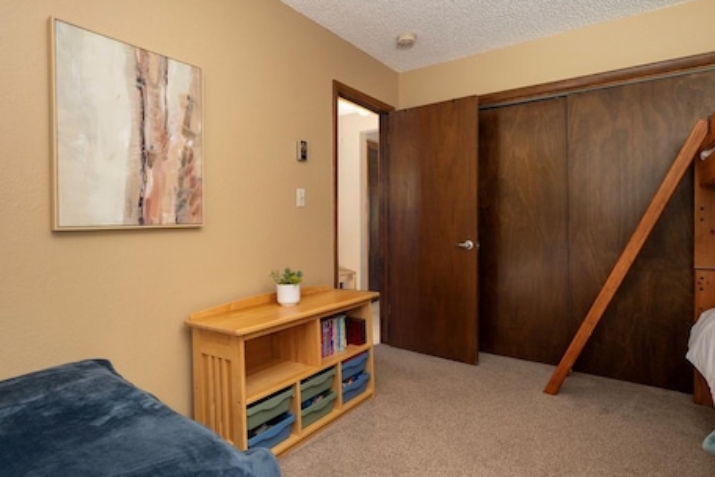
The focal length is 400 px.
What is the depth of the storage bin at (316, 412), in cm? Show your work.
Edge pixels: (301, 419), (336, 396)
True span ~ 21.9 cm
Span in the image = sqrt((336 - 301)**2 + (419 - 396)**2) = 42 px
Depth = focal length * true span / span in the image = 400 * 21.9 / 42 = 208.6 cm
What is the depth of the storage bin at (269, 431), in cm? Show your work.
Edge pixels: (248, 448), (295, 418)
True span ~ 25.4 cm
Span in the image = sqrt((295 - 248)**2 + (448 - 418)**2) = 56 px
Depth = focal length * true span / span in the image = 400 * 25.4 / 56 = 181.4 cm
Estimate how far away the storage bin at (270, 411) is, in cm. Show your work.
Edge pixels: (246, 419), (292, 395)
True span ~ 23.4 cm
Span in the image = sqrt((292 - 246)**2 + (419 - 395)**2) = 52 px
Depth = focal length * true span / span in the image = 400 * 23.4 / 52 = 180.0 cm
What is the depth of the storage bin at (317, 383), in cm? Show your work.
Edge pixels: (333, 367), (301, 404)
True span ~ 25.2 cm
Span in the image = sqrt((333 - 301)**2 + (404 - 367)**2) = 49 px
Depth = focal length * true span / span in the image = 400 * 25.2 / 49 = 205.7 cm
